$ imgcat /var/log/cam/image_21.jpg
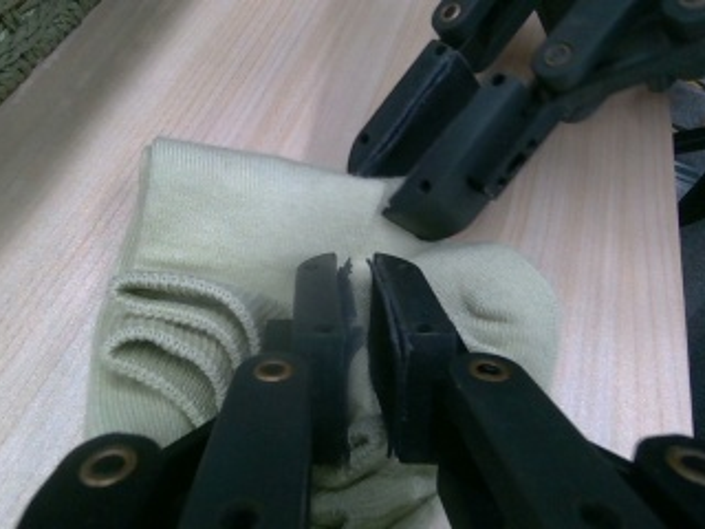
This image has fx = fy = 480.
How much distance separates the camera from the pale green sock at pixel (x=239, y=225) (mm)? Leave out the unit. 91
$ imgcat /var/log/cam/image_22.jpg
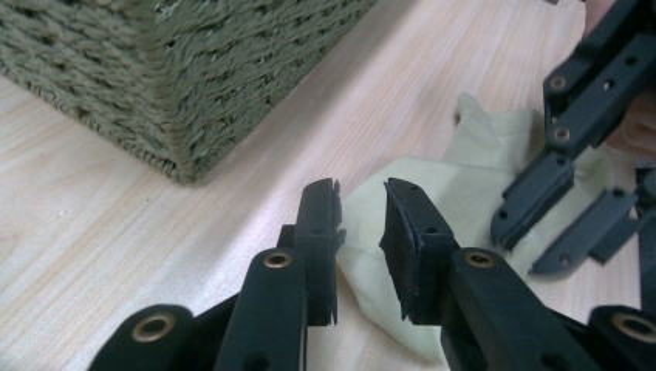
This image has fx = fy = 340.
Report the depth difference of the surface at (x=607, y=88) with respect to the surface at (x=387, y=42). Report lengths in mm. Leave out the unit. -104
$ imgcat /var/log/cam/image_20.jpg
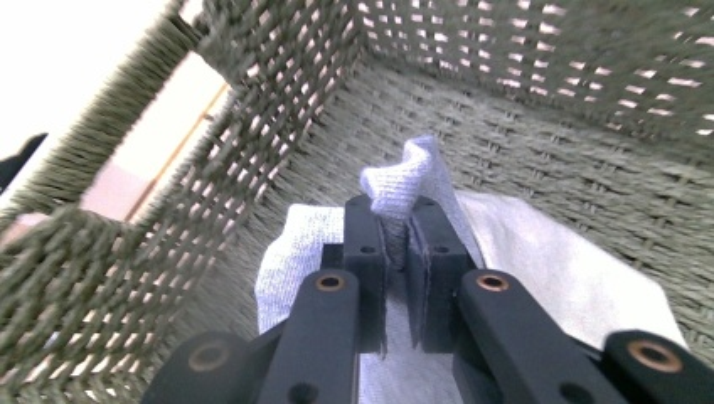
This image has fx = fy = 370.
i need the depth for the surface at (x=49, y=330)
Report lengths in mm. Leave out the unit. 159
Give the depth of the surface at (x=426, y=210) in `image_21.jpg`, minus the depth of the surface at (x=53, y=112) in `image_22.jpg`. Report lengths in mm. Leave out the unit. -54
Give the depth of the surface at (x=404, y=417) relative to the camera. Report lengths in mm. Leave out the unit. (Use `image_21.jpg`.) 72
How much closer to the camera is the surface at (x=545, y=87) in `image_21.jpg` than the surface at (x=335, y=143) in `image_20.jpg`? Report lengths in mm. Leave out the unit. 123
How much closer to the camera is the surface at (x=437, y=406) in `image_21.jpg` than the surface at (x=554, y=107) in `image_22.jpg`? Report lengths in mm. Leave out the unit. 63
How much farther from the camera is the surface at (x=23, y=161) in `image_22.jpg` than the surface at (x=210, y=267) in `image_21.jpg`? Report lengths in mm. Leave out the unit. 48
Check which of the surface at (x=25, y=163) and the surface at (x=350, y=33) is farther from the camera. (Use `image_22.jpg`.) surface at (x=350, y=33)
